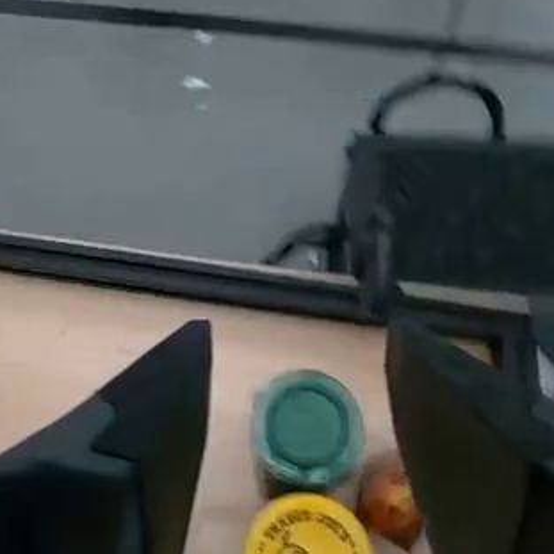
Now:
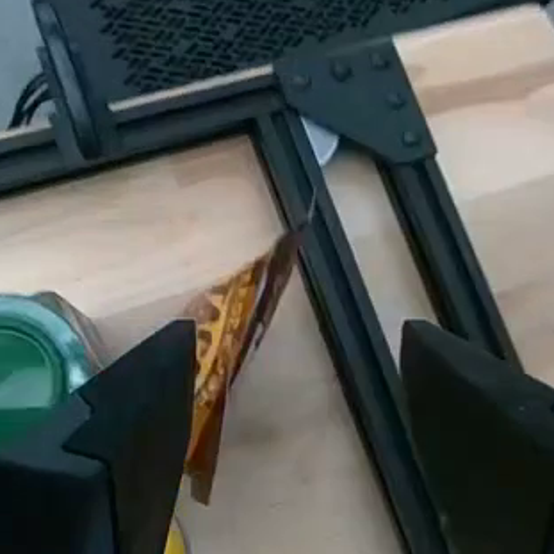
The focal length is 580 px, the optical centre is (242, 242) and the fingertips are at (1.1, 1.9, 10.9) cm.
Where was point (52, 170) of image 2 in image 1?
[348, 312]
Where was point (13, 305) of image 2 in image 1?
[330, 381]
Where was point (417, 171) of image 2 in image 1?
out of view
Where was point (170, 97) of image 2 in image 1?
[445, 298]
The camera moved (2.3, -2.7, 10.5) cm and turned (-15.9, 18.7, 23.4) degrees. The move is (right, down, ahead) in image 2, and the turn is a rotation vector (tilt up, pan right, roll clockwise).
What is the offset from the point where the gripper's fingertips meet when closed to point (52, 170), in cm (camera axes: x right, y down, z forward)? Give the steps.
Same point in image 1: (348, 312)
Lens distortion: small
Corrected for the turn = (348, 312) rotated by (15.9, -18.7, -23.4) degrees = (147, 144)
Disparity in x = 147 - 52 = 95 px
Pixels from centre = 147 - 242 = -95 px
Depth = (focal length * move right - pixels from centre * move ahead) / disparity = (580 * 2.3 - (-95) * 10.5) / 95 = (1334 - (-997.5)) / 95 = 2331.5 / 95 = 24.5 cm
Right of the camera = (x - centre x) * depth / focal length = (52 - 242) * 24.5 / 580 = -8.0 cm
Down from the camera = (y - centre y) * depth / focal length = (170 - 242) * 24.5 / 580 = -3.0 cm
From the fingertips = (right, down, depth) - fingertips = (-8.0, -3.0, 24.5) - (1.1, 1.9, 10.9) = (-9.1, -4.9, 13.6) cm
Between the fingers? no
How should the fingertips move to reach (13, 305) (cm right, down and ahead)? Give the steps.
Same point in image 1: (330, 381)
Lens distortion: small
Corrected for the turn = (330, 381) rotated by (15.9, -18.7, -23.4) degrees = (158, 213)
Disparity in x = 158 - 13 = 145 px
Pixels from centre = 158 - 242 = -84 px
Depth = (focal length * move right - pixels from centre * move ahead) / disparity = (580 * 2.3 - (-84) * 10.5) / 145 = (1334 - (-882)) / 145 = 2216 / 145 = 15.3 cm
Right of the camera = (x - centre x) * depth / focal length = (13 - 242) * 15.3 / 580 = -6.0 cm
Down from the camera = (y - centre y) * depth / focal length = (305 - 242) * 15.3 / 580 = 1.7 cm
From the fingertips = (right, down, depth) - fingertips = (-6.0, 1.7, 15.3) - (1.1, 1.9, 10.9) = (-7.1, -0.2, 4.4) cm
Between the fingers? no
